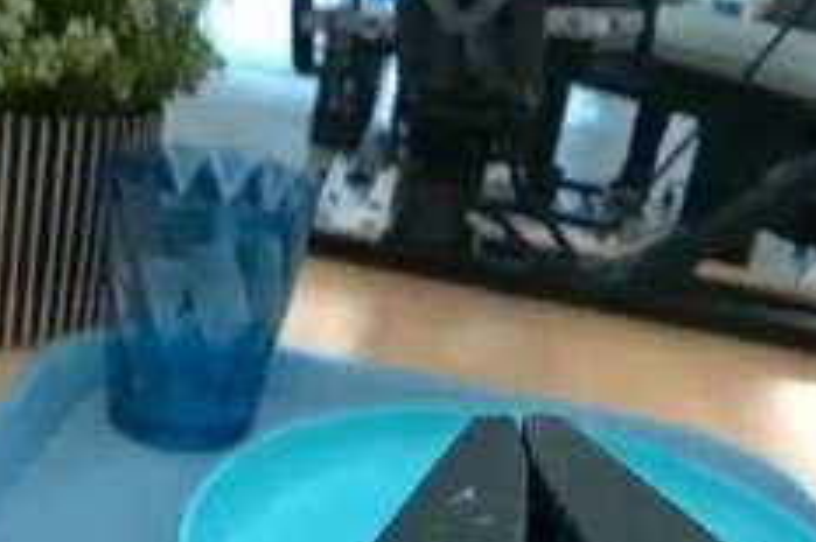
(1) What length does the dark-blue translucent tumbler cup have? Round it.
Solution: approx. 5 inches
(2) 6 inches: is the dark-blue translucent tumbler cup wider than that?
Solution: no
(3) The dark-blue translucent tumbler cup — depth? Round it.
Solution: approx. 17 inches
